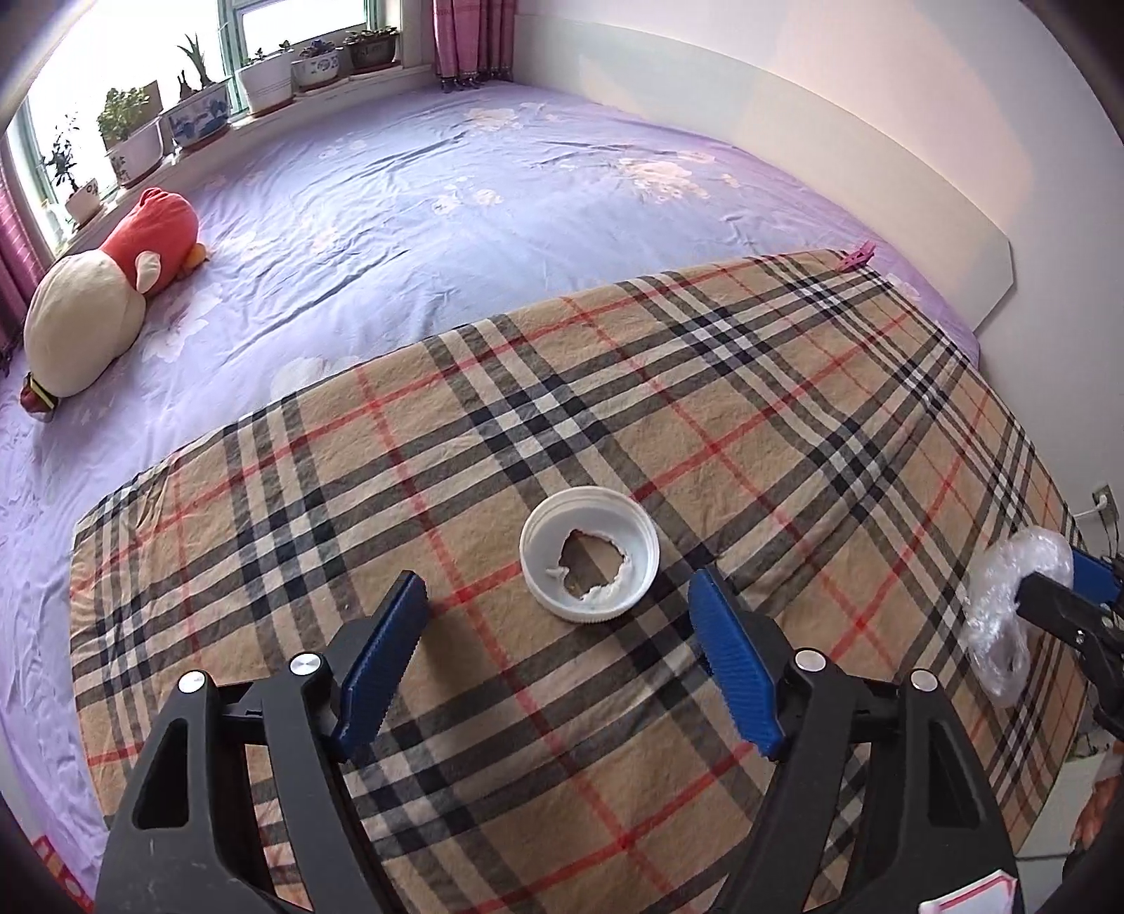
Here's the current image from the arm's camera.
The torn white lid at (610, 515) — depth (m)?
0.128
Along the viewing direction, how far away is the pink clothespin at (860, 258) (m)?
0.264
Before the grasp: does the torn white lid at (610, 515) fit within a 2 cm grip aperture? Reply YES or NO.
NO.
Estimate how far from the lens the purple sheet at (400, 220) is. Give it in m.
0.654
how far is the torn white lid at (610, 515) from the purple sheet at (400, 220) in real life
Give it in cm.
75.7
